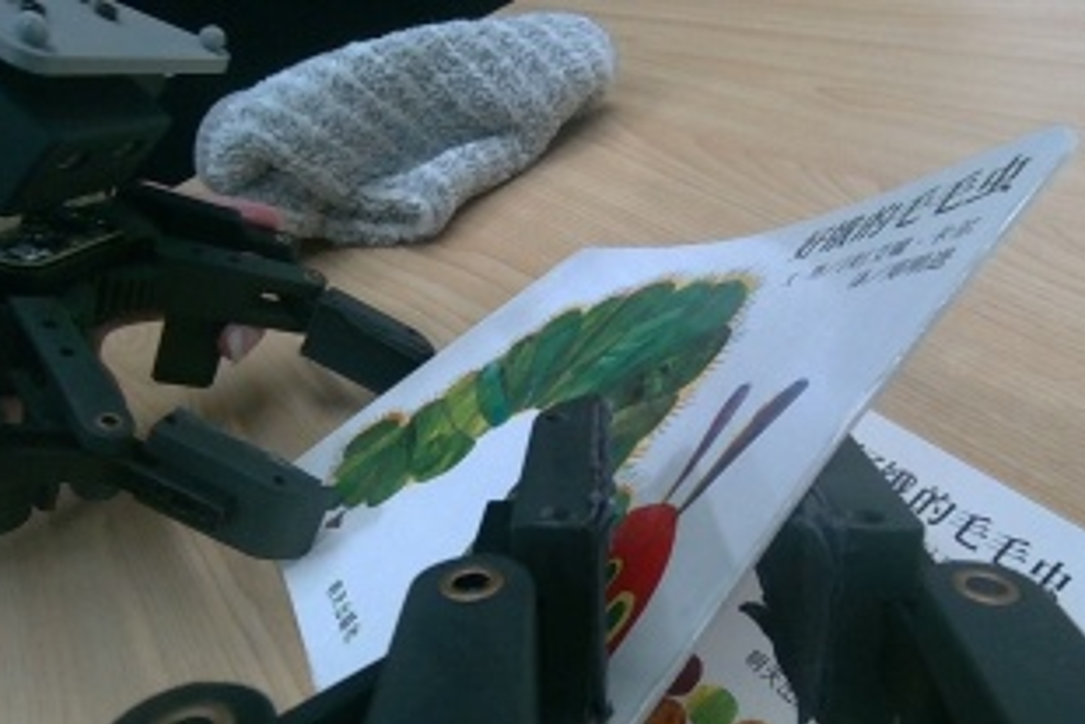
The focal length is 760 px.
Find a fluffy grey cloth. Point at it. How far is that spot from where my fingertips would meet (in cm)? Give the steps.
Where the fingertips would meet: pixel (678, 463), depth ≈ 11.2 cm
Fluffy grey cloth: pixel (379, 131), depth ≈ 32.0 cm
Ahead = object depth - fingertip depth = 32.0 - 11.2 = 20.8 cm
Right of the fingertips ≈ -11.0 cm
Down from the fingertips ≈ -12.8 cm
Straight-line distance = √(ahead² + right² + down²) = √(20.8² + (-11.0)² + (-12.8)²) = 26.8 cm
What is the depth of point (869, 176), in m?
0.28
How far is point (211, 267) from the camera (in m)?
0.22
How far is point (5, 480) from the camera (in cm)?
16.2
